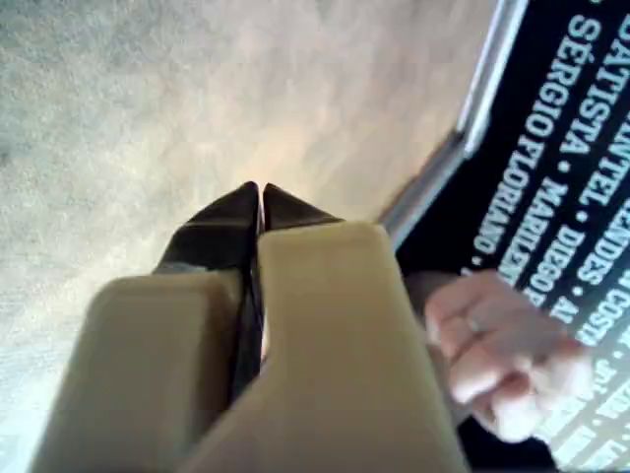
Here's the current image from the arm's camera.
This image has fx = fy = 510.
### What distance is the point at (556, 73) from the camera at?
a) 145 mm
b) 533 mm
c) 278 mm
b

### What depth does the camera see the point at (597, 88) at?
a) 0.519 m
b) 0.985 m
a

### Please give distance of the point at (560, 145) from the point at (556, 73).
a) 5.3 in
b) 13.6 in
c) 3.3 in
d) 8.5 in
c

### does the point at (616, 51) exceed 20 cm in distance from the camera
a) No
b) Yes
b

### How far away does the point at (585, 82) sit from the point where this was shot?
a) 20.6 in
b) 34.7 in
a

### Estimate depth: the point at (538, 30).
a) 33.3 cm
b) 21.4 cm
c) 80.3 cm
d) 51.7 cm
d

